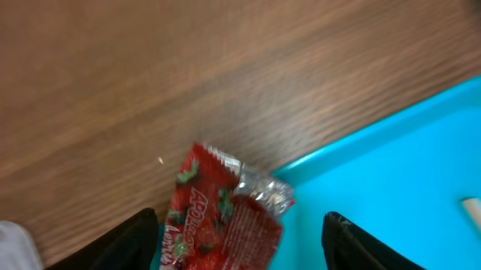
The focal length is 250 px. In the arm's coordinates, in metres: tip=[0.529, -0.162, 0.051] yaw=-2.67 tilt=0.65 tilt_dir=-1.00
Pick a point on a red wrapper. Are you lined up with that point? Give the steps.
Red wrapper: pixel (222, 233)
Going straight down, the gripper lands at: (242, 215)
Offset right in the image ≈ -0.009 m
Offset up in the image ≈ -0.010 m
Image right, in the arm's axes = (cos(yaw), sin(yaw)) = (cos(-2.67), sin(-2.67)) = (-0.891, -0.454)
Image up, in the arm's axes = (-sin(yaw), cos(yaw)) = (0.454, -0.891)
Move = offset right × image right + offset up × image up = -0.009 × (-0.891, -0.454) + (-0.010) × (0.454, -0.891) = (0.003, 0.013) m
New position = tip + move = (0.529, -0.162) + (0.003, 0.013) = (0.532, -0.149) m
Length of the move = √(0.003² + 0.013²) = 0.013 m
Lined up (within 0.02 m)? 0.013 < 0.02, so yes
